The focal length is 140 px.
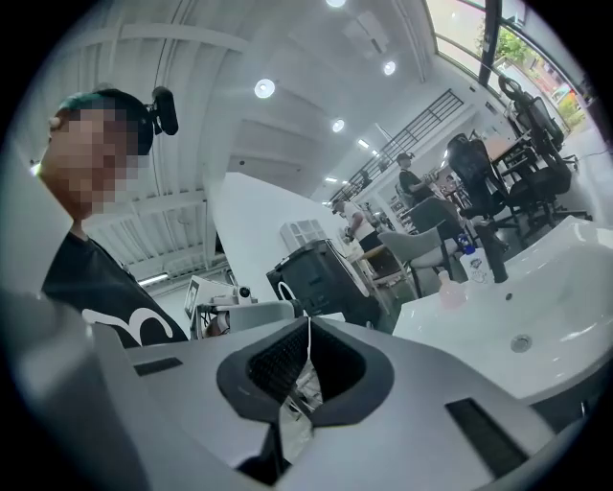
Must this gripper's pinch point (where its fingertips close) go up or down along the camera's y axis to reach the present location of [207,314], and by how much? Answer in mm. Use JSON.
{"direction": "down", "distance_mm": 38}

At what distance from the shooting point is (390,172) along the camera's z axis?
4853 millimetres

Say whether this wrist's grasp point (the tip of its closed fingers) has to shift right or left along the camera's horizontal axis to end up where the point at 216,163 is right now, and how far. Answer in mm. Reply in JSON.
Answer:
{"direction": "left", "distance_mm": 1049}

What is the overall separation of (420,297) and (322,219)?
3187 millimetres

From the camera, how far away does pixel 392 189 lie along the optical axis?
197.71 inches

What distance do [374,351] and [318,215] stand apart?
13.156 ft

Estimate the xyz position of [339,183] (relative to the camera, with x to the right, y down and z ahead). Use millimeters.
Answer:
(1432, -2885, 6381)

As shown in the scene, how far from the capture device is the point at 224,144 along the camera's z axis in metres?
1.22

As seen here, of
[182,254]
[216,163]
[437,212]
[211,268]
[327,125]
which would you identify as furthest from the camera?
[327,125]

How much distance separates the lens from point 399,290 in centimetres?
169.6

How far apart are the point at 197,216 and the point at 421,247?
307.2 centimetres

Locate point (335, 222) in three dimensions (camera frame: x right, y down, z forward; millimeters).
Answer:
(815, -711, 4319)

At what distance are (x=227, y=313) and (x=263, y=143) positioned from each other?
5.91 metres

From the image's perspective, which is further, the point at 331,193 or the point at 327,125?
the point at 331,193

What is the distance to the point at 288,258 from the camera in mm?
1299

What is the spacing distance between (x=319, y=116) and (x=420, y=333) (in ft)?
20.87

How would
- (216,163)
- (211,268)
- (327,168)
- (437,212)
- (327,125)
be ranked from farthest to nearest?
(327,168) → (327,125) → (211,268) → (216,163) → (437,212)

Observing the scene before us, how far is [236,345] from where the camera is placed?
57mm

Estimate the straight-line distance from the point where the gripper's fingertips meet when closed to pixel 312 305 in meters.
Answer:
1.26

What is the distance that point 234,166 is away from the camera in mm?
4678

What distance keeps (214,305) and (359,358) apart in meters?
0.18

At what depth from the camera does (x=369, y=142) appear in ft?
16.82

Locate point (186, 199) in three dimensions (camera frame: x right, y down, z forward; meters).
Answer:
(-1.729, -0.641, 1.632)

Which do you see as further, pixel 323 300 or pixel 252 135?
pixel 252 135

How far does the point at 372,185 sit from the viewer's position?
5.35m

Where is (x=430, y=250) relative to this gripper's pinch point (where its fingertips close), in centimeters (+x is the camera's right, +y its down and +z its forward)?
(78.6, -1.9, 66.1)

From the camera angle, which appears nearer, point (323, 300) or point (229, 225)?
point (323, 300)
